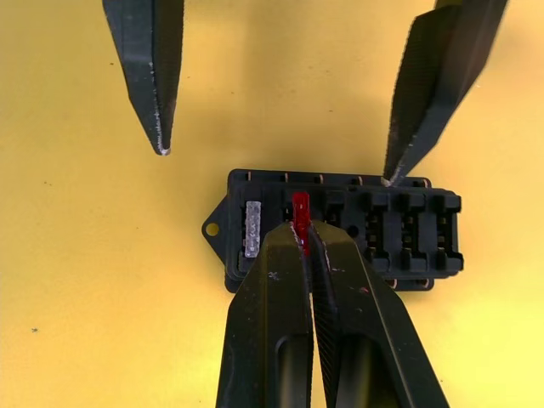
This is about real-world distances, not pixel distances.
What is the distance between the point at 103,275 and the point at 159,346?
0.035 metres

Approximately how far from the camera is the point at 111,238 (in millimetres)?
132

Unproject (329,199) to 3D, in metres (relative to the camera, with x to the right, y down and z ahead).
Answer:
(0.021, -0.001, 0.119)

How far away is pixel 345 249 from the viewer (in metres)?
0.075

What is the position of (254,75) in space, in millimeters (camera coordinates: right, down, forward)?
(-7, -58, 151)

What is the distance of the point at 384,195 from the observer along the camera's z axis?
12.3 centimetres

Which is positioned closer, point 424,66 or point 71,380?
point 424,66

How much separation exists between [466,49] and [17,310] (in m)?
0.170

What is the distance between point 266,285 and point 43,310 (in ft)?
0.354

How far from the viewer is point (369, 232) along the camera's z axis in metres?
0.124

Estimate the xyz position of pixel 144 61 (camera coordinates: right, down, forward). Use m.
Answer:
(-0.030, -0.033, 0.078)

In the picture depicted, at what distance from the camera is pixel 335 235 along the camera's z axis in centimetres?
8.2

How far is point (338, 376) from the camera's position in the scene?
62 mm

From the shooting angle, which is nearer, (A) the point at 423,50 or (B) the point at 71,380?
(A) the point at 423,50

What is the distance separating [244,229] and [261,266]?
0.048 m

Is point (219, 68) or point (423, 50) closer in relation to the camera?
point (423, 50)

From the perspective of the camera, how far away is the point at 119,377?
127 mm

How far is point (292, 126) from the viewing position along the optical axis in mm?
151

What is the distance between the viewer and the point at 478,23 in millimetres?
79

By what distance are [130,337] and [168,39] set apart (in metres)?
0.108

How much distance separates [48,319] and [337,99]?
0.495ft
